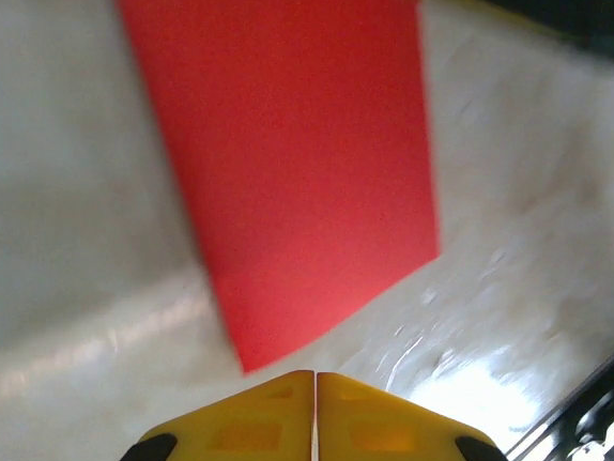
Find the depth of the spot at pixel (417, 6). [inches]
5.6
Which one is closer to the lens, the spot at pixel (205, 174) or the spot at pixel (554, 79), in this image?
spot at pixel (205, 174)
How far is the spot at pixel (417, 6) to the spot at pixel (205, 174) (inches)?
3.7
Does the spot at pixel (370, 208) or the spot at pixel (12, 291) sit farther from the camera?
spot at pixel (370, 208)
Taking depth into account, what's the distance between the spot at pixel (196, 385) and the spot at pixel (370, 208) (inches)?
3.3
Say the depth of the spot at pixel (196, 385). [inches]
5.2
